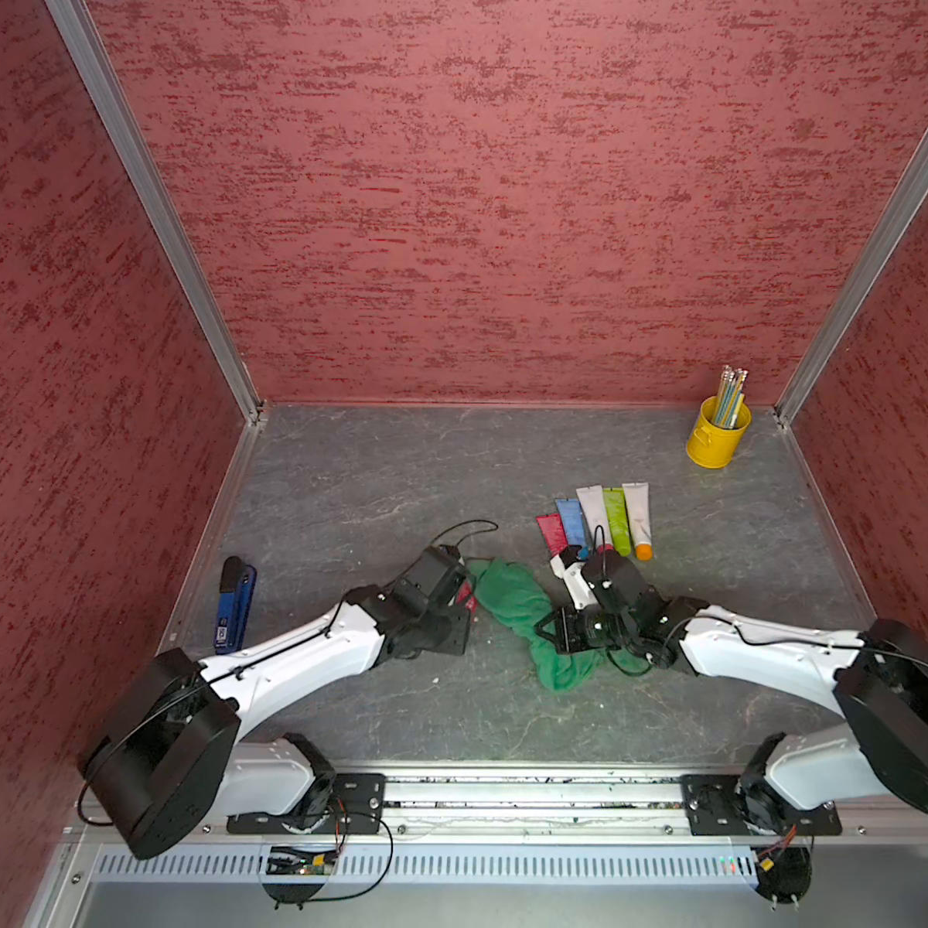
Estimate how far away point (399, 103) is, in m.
0.795
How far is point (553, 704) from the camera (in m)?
0.840
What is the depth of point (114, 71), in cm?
77.5
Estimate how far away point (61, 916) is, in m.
0.687
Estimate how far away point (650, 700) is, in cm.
84.9
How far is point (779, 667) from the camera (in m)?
0.522
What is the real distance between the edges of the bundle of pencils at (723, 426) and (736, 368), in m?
0.112
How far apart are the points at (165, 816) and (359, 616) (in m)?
0.228
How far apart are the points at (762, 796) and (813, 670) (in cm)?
27.5
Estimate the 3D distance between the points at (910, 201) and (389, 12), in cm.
83.7
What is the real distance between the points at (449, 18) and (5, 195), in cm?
57.3
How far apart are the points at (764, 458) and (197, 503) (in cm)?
113.0
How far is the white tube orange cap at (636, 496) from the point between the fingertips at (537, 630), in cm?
35.6
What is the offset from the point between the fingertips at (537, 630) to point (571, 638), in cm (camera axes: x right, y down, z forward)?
4.1, -1.8, -9.4
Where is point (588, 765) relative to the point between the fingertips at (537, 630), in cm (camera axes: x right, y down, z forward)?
6.7, 16.8, -7.1
